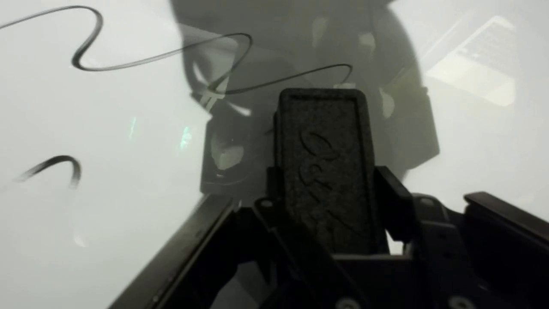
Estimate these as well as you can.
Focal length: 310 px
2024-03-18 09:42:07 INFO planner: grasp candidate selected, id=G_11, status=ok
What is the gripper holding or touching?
A dark block, like a whiteboard eraser
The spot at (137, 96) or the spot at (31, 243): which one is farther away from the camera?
spot at (137, 96)
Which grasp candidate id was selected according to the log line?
The selected grasp candidate id was G_11.
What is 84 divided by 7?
It's 12.
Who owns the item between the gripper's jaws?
The photo can't show who owns it.
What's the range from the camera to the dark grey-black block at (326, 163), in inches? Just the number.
6.2
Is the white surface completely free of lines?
No, it isn't.
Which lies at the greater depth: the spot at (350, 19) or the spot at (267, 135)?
spot at (350, 19)
